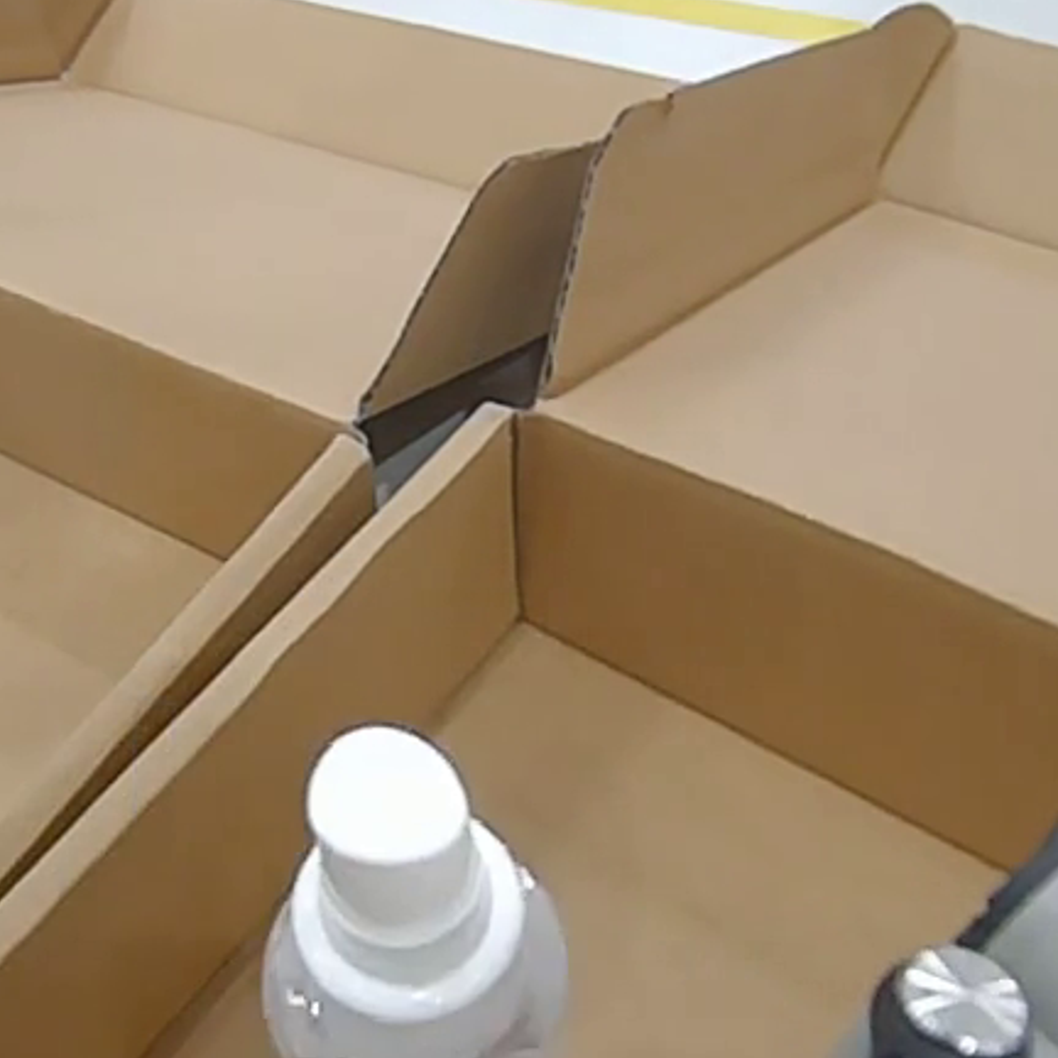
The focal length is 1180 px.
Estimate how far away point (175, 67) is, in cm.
48.2
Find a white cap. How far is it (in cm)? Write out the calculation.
Pixel: (395, 836)
Edge pixels: (318, 850), (472, 823)
Apparent size = sqrt((472 - 318)**2 + (850 - 823)**2) = 156 px
Real size ~ 1.5 cm
Depth = focal length * real size / apparent size = 1180 * 1.5 / 156 = 11.3 cm
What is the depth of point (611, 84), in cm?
40.8
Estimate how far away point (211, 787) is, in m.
0.210
